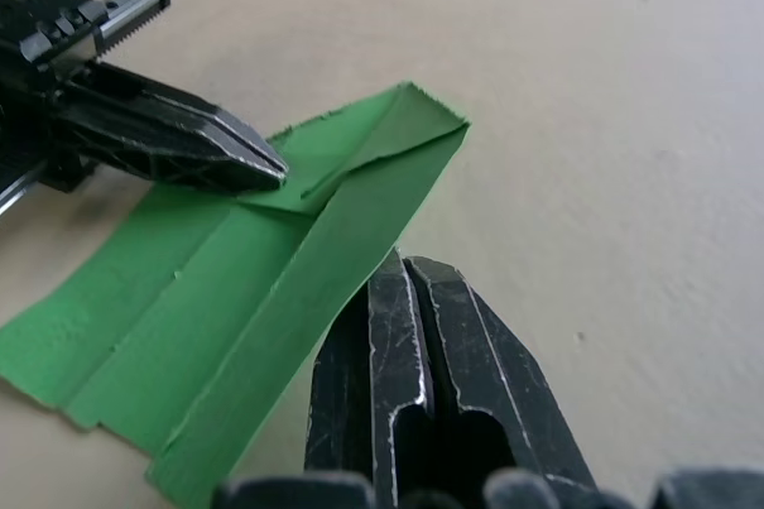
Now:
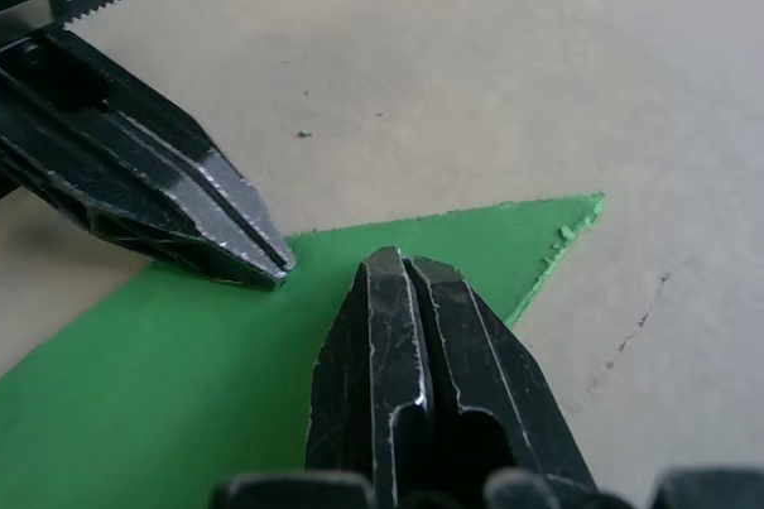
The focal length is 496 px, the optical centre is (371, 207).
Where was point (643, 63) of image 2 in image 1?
[418, 9]
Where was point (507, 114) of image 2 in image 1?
[340, 58]
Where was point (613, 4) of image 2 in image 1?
out of view
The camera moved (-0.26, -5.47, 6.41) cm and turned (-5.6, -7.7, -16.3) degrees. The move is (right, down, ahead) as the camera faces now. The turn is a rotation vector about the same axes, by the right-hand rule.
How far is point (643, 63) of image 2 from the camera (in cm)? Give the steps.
Same point in image 1: (418, 9)
Lens distortion: small
With the camera's turn undone = (418, 9) rotated by (5.6, 7.7, 16.3) degrees = (555, -23)
Parallax in x = 555 - 643 = -88 px
Pixels from centre = 555 - 371 = 184 px
Depth = (focal length * move right - pixels from centre * move ahead) / parallax = (496 * (-0.26) - 184 * 6.41) / (-88) = (-128.96 - 1179.44) / (-88) = -1308.4 / (-88) = 14.9 cm
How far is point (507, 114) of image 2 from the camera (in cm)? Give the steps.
Same point in image 1: (340, 58)
Lens distortion: small
With the camera's turn undone = (340, 58) rotated by (5.6, 7.7, 16.3) degrees = (458, 10)
Parallax in y = 10 - 114 = -104 px
Pixels from centre = 10 - 207 = -197 px
Depth = (focal length * move down - pixels from centre * move ahead) / parallax = (496 * (-5.47) - (-197) * 6.41) / (-104) = (-2713.12 - (-1262.77)) / (-104) = -1450.35 / (-104) = 13.9 cm
